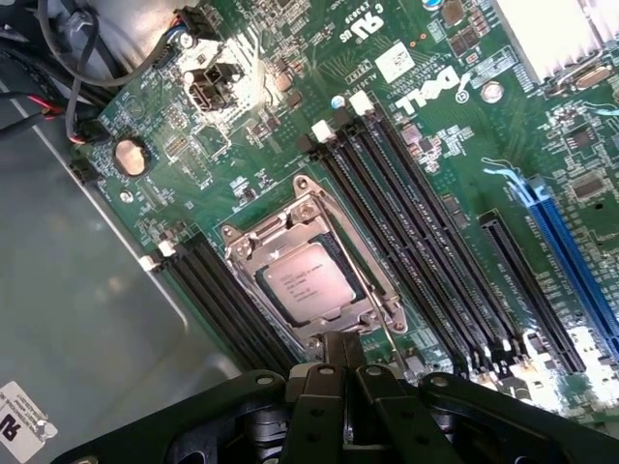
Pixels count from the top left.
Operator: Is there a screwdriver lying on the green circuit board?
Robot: No, there is no screwdriver on the board.
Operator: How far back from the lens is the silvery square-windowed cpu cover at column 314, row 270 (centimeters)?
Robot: 20 cm
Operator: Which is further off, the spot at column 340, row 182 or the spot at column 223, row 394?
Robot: The spot at column 340, row 182
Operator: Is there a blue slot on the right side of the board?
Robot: Yes, a long blue slot is on the right side of the board.
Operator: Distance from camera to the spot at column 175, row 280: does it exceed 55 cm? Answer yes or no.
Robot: No
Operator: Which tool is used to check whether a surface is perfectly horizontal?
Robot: A spirit level
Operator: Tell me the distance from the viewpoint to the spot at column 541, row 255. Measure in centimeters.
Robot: 17 cm
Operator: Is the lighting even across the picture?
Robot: No, there are bright, glaring patches in places, such as near the top left and the lower right.
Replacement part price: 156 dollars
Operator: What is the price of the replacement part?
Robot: 156 dollars
